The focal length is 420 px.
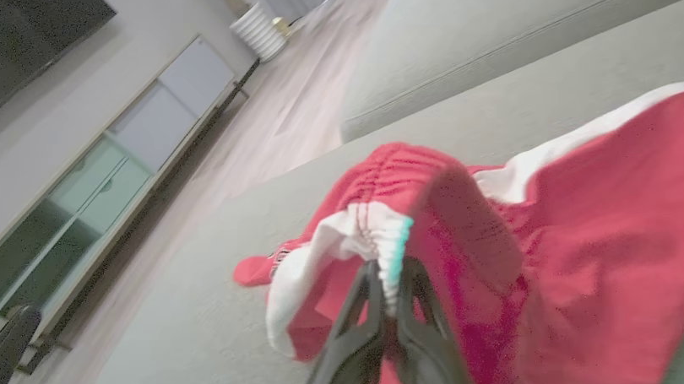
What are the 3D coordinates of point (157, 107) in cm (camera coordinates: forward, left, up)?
(256.1, 104.7, 47.4)

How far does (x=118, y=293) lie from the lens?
79.49 inches

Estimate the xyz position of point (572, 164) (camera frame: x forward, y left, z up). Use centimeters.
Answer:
(18.6, -10.7, 1.3)

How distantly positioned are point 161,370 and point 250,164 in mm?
1675

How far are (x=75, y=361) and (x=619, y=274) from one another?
7.080 ft

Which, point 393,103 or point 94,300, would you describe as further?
point 94,300

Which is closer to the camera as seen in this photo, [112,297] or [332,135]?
[332,135]

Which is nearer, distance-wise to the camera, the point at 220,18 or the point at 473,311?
the point at 473,311

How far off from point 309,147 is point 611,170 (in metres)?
1.55

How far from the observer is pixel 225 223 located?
0.58m

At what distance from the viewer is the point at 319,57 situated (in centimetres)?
260.9

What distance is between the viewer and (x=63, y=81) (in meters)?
2.56

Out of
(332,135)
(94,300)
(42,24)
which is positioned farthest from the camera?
(42,24)

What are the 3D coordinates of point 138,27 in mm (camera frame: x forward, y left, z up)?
(3005, 1330, 1077)

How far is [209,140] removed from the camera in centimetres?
297.7

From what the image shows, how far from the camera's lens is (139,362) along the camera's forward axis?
0.46m

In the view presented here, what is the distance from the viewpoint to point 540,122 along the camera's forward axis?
289mm

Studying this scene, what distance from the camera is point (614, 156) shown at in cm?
18.1

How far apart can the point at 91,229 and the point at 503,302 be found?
8.087 feet

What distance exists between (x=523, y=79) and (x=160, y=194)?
9.156 feet

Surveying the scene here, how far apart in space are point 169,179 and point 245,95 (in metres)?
0.83

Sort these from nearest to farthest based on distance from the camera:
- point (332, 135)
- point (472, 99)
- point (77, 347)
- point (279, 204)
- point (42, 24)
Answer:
point (472, 99) < point (279, 204) < point (332, 135) < point (77, 347) < point (42, 24)

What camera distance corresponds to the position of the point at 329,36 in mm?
2850
